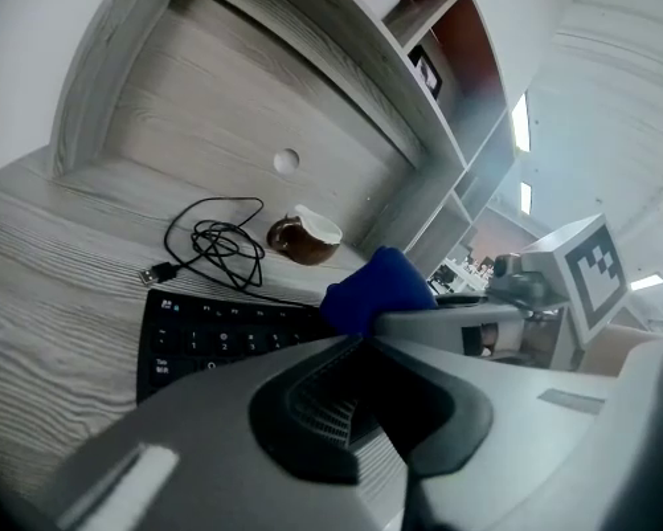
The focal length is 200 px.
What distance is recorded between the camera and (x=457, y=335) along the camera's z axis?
109 millimetres

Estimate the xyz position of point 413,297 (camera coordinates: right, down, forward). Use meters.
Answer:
(0.062, 0.026, 0.145)

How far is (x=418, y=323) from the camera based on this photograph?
121mm

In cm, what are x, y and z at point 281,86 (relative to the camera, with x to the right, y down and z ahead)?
(-9.4, -29.1, 25.4)

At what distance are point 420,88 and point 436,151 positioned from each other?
224 millimetres

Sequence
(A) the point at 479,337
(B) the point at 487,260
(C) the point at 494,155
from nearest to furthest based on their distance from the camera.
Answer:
(A) the point at 479,337, (C) the point at 494,155, (B) the point at 487,260

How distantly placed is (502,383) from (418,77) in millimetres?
351

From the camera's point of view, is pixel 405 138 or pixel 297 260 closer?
pixel 297 260

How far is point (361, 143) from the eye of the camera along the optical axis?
38.0 cm

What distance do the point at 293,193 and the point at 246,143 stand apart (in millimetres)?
136

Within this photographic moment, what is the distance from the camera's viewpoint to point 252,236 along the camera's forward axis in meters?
0.298

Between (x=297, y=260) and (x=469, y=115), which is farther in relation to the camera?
(x=469, y=115)

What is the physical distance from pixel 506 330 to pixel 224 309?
0.639 feet

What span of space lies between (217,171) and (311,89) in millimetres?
220

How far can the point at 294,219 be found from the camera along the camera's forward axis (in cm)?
27.0

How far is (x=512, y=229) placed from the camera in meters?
3.926

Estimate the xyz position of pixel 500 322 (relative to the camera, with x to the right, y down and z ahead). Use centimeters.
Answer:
(10.4, 3.9, 9.8)

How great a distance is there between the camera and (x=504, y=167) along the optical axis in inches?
18.71

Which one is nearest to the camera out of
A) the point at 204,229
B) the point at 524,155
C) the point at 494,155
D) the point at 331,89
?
the point at 204,229

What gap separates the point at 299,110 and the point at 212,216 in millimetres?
234

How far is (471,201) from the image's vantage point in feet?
1.842

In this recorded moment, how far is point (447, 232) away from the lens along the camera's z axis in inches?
24.61

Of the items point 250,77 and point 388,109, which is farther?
point 388,109
